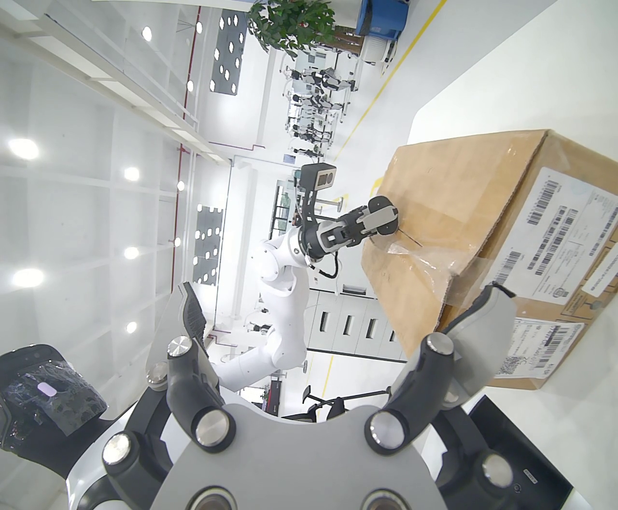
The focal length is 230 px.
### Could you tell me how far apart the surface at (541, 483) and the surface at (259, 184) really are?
Approx. 6.196 m

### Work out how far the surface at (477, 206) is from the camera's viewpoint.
Approx. 0.203 m

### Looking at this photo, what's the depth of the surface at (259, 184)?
Approx. 5.915 m

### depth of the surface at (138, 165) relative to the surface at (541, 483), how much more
Approx. 4.316 m

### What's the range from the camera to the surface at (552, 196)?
Approx. 0.169 m

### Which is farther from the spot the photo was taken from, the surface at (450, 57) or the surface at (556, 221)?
The surface at (450, 57)

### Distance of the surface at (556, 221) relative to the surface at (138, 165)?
Approx. 5.952 m

